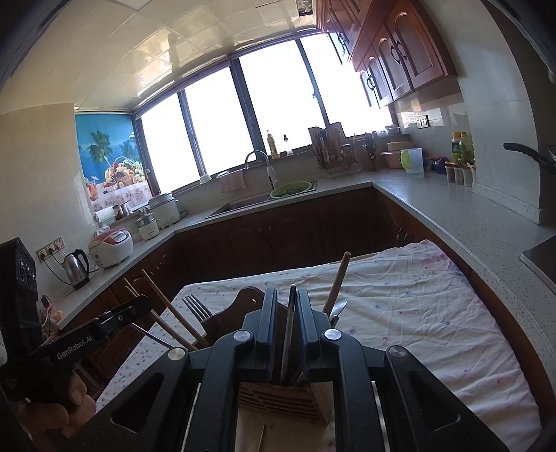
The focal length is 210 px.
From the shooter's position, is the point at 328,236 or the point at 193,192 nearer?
the point at 328,236

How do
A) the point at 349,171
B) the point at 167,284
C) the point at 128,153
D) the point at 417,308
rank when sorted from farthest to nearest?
1. the point at 128,153
2. the point at 349,171
3. the point at 167,284
4. the point at 417,308

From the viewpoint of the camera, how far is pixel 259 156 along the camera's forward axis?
1.791 m

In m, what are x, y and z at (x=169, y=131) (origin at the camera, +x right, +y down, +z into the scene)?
(-1.251, -1.181, 1.906)

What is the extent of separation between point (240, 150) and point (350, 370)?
6.932 feet

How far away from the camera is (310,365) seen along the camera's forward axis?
6.6 cm

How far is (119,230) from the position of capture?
1098 mm

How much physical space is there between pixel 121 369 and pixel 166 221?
160.6cm

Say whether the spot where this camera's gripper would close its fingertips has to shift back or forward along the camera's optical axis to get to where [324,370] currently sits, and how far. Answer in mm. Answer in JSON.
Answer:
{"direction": "back", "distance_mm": 65}

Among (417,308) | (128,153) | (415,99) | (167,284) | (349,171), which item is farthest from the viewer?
(128,153)

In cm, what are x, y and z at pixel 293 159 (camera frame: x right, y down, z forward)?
(9.3, -65.3, 168.8)

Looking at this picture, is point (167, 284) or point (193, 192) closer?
point (167, 284)

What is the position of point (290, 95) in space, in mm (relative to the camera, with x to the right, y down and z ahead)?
(71, -1313, 1646)

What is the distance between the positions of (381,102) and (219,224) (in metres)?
1.424

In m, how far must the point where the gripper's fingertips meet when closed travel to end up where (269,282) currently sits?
0.430

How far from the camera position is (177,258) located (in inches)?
57.92

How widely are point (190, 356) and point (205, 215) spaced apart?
5.497 ft

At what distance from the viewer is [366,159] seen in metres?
1.463

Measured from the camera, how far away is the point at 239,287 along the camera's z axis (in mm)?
571

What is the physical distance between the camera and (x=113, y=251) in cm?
100.1

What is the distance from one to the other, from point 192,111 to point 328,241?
1.887 m

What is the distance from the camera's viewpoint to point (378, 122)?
1.560m

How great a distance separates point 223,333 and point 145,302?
0.108 metres

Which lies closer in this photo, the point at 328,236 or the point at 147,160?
the point at 328,236

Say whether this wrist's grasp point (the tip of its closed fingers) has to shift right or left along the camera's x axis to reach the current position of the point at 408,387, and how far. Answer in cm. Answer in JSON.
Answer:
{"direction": "right", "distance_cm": 3.8}

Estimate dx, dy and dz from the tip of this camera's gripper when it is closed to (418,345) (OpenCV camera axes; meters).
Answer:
(0.208, 0.128, 0.122)

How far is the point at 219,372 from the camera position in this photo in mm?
57
